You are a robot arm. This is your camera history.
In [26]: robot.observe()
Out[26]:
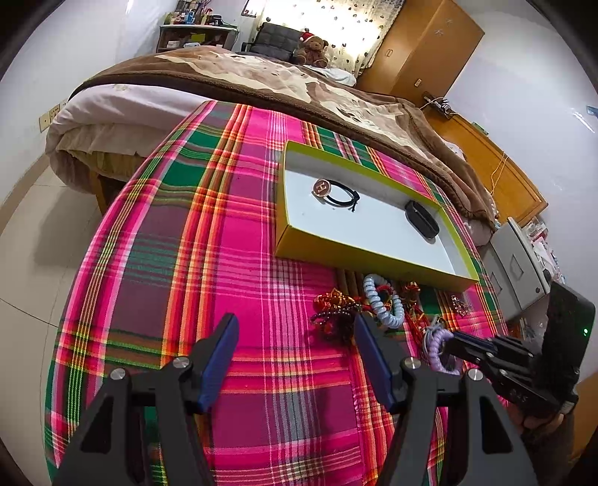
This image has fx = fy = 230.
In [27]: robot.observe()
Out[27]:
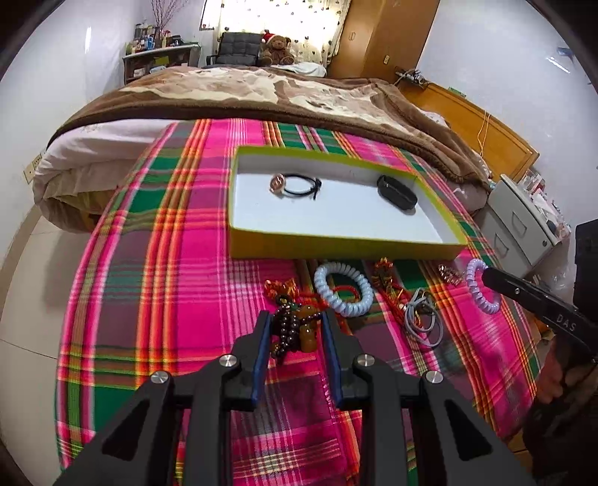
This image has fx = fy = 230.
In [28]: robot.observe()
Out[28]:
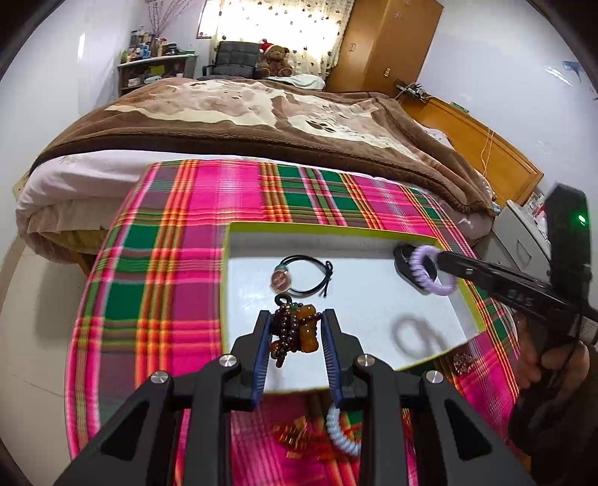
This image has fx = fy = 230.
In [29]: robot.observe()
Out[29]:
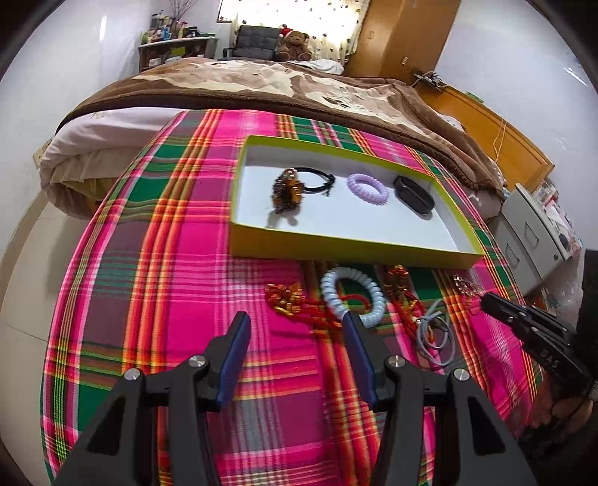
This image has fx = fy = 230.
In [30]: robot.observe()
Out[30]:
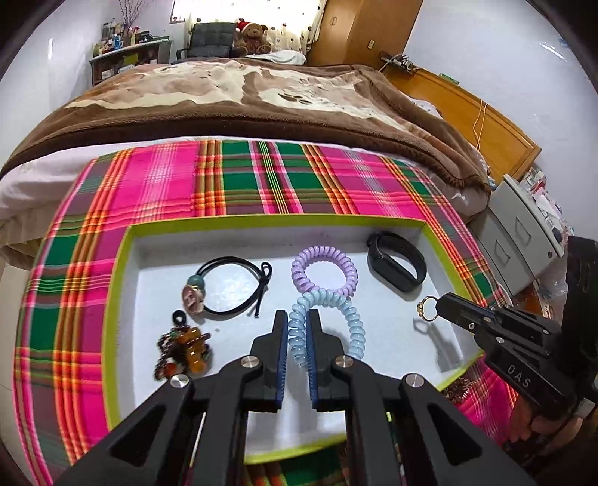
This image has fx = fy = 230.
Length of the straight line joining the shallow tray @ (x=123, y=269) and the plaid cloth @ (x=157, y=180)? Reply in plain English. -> The real-world distance between the shallow tray @ (x=123, y=269) and the plaid cloth @ (x=157, y=180) is approximately 134 millimeters.
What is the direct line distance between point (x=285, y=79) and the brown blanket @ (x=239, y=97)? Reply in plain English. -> As the crow flies, point (x=285, y=79) to the brown blanket @ (x=239, y=97) is 550 millimeters.
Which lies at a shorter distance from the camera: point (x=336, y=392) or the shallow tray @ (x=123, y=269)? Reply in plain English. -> For point (x=336, y=392) versus the shallow tray @ (x=123, y=269), closer to the camera is point (x=336, y=392).
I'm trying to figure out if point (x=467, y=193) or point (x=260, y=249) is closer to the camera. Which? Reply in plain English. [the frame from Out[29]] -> Between point (x=260, y=249) and point (x=467, y=193), the nearer to the camera turns out to be point (x=260, y=249).
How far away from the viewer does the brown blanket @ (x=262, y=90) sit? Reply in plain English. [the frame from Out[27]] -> The distance from the camera to the brown blanket @ (x=262, y=90) comes out to 815 millimeters.
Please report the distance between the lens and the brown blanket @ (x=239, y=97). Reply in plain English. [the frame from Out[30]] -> The brown blanket @ (x=239, y=97) is at a depth of 565 millimeters.
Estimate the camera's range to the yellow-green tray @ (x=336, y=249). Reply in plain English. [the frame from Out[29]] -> Seen from the camera, the yellow-green tray @ (x=336, y=249) lies at a depth of 170 millimeters.
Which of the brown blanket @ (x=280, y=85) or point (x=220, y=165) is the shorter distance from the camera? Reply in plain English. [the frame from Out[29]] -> For the brown blanket @ (x=280, y=85) versus point (x=220, y=165), closer to the camera is point (x=220, y=165).
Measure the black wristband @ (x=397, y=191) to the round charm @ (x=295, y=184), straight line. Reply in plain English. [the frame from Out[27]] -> Going straight from the black wristband @ (x=397, y=191) to the round charm @ (x=295, y=184) covers 142 millimeters.
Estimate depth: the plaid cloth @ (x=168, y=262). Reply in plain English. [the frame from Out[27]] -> From the lens, the plaid cloth @ (x=168, y=262) is about 168 millimeters away.
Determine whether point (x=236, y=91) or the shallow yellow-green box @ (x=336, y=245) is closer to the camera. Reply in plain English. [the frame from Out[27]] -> Of point (x=236, y=91) and the shallow yellow-green box @ (x=336, y=245), the one in front from the camera's view is the shallow yellow-green box @ (x=336, y=245).
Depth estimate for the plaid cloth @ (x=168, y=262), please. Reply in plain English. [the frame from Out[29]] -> The depth at the plaid cloth @ (x=168, y=262) is 153 millimeters.
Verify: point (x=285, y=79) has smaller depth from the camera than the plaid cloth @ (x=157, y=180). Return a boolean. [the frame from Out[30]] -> false
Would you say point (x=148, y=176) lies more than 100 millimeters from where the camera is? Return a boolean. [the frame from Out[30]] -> true
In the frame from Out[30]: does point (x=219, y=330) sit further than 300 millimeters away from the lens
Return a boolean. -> false
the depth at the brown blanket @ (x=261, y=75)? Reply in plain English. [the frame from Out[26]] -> The brown blanket @ (x=261, y=75) sits 749 millimeters from the camera.
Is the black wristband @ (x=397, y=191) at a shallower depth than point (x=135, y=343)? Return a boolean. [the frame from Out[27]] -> false
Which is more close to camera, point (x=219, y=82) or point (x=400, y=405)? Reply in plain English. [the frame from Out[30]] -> Of the two, point (x=219, y=82) and point (x=400, y=405), the one nearest the camera is point (x=400, y=405).
